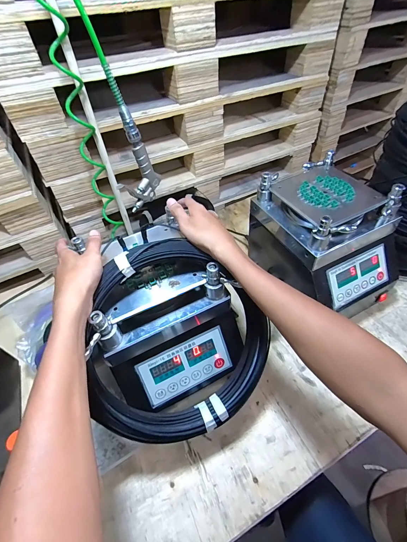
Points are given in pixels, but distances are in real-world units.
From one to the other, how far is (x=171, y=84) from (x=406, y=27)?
1.001m

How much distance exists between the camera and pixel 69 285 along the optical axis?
332 mm

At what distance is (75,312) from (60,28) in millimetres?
600

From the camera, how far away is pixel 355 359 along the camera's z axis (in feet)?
0.940

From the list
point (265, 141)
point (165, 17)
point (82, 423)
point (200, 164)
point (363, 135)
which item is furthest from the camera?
point (363, 135)

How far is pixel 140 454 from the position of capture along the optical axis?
509 mm

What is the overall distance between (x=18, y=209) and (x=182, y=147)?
0.527 metres

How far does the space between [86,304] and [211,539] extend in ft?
1.375

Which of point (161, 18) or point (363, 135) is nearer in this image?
point (161, 18)

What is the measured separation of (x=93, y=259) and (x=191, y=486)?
0.422 meters

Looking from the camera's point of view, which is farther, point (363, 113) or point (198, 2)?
point (363, 113)

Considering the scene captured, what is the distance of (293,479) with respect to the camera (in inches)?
18.46

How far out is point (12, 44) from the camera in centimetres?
55.1

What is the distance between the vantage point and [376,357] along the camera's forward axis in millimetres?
278

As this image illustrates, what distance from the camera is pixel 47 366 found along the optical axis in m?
0.267

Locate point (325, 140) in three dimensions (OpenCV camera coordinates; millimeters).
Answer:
(528, -566, 1123)

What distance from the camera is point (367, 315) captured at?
2.153ft

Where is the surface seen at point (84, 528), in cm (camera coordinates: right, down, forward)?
(-9.0, 19.4, 21.0)

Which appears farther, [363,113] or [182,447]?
[363,113]

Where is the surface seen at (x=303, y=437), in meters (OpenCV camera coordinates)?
(0.188, 0.311, 0.508)

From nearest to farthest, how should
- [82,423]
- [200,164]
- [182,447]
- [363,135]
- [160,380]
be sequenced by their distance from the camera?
[82,423], [160,380], [182,447], [200,164], [363,135]

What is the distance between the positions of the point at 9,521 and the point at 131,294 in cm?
25.9

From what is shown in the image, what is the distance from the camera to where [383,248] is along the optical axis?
1.800ft
